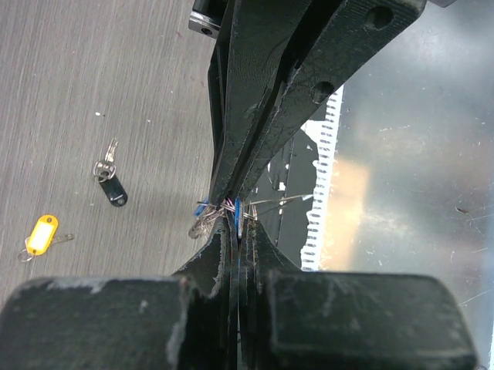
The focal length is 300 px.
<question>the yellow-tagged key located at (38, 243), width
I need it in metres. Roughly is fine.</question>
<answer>Approximately 0.02 metres</answer>
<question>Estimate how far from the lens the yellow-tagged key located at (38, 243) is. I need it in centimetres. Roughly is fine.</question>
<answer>Approximately 35 centimetres</answer>
